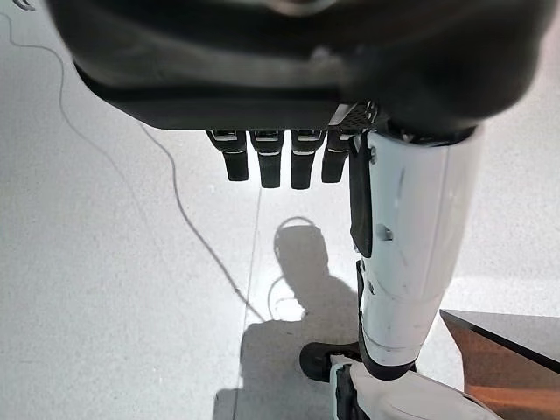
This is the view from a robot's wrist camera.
The spot at (542, 145) lies at roughly 55 cm from the camera.
Checking the spot at (30, 273) against the spot at (474, 240), the farther from the camera turns out to be the spot at (30, 273).
Along the camera's viewing axis, the spot at (348, 290) is 52 cm out.
The depth at the spot at (115, 315) is 55 cm.
Judging by eye, the spot at (491, 150) is 56 cm from the camera.
The depth at the spot at (63, 339) is 55 cm.
